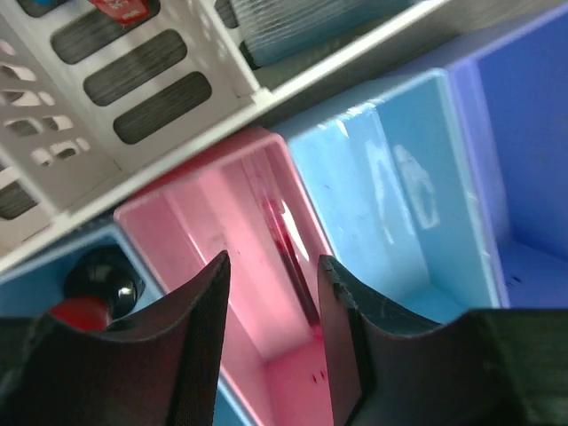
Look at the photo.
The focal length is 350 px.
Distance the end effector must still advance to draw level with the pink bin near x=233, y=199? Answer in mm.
62 millimetres.
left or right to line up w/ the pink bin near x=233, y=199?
Left.
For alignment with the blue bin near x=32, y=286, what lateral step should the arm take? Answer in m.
Left 0.118 metres.
